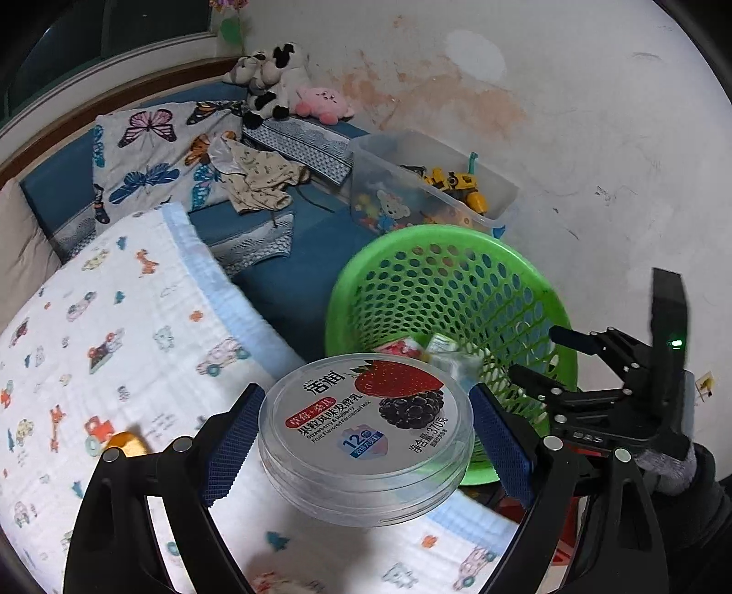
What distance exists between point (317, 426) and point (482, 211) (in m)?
0.739

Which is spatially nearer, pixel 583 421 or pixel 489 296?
pixel 583 421

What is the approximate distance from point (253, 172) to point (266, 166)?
0.047 m

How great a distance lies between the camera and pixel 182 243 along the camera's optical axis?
280mm

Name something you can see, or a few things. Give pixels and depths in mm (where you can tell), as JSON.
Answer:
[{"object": "patterned blanket", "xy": [137, 320], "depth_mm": 216}, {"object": "round clear yogurt tub", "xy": [366, 411]}, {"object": "clear toy bin", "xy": [435, 182]}, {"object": "green basket", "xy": [457, 255], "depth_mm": 328}]

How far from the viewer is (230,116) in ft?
2.541

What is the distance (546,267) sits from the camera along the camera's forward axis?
2.506 feet

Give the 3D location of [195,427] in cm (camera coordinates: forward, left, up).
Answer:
(18.0, 13.5, -9.3)

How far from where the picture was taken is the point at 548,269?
0.762 meters

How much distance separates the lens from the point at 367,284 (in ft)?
0.974

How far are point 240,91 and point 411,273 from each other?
3.681ft

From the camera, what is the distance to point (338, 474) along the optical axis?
74 millimetres

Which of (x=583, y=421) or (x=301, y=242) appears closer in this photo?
(x=583, y=421)

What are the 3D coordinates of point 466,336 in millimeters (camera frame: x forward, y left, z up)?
(427, -161, -40)

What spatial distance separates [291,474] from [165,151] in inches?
40.09

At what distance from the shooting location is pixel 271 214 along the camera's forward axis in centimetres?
76.8

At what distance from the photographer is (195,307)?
0.786 feet
